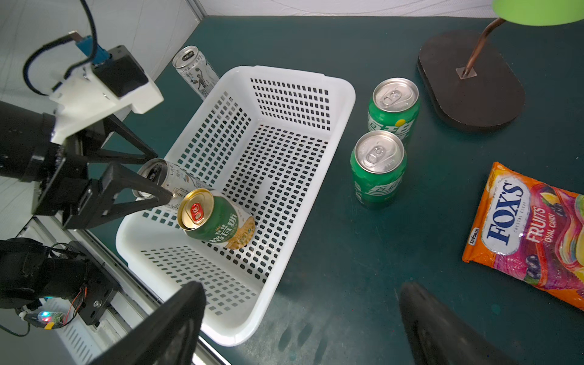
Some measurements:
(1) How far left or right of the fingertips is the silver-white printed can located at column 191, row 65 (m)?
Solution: Left 0.203 meters.
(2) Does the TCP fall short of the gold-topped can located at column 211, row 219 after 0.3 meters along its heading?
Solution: Nope.
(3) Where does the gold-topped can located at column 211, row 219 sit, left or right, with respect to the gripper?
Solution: Left.
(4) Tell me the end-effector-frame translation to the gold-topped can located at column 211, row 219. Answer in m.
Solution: Left 0.112 meters, down 0.074 meters, forward 0.151 meters.
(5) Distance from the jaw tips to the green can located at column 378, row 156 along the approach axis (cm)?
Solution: 16.9 centimeters.
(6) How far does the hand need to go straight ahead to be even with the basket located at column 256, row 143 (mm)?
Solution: 367 millimeters.
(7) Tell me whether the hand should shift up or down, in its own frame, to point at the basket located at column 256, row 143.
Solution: Down.
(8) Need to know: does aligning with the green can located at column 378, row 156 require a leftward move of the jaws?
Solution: Nope.
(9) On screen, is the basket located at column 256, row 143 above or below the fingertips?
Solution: Above.
